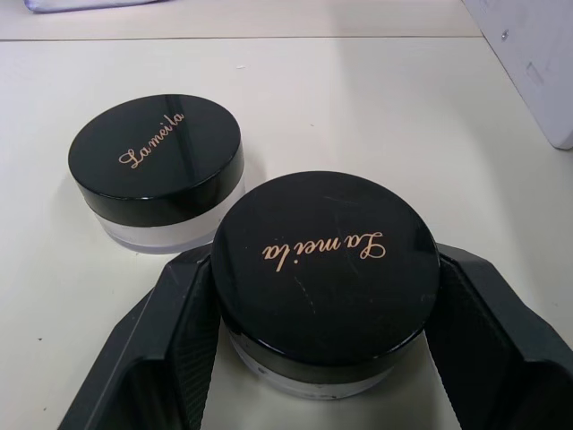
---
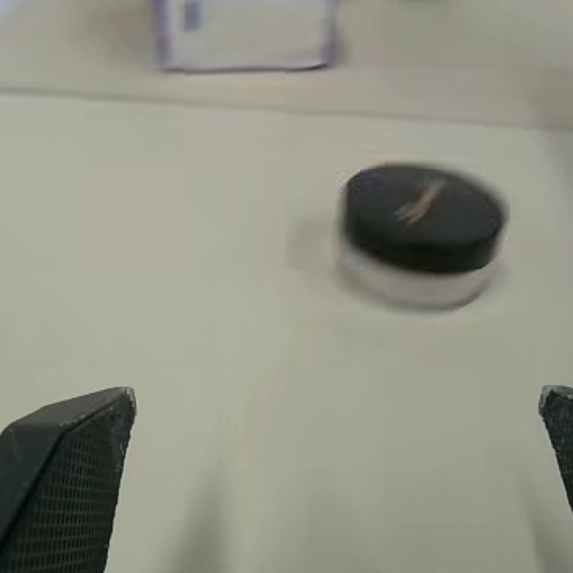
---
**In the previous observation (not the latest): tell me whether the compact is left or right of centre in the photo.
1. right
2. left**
2. left

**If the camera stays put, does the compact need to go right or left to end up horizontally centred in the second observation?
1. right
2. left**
2. left

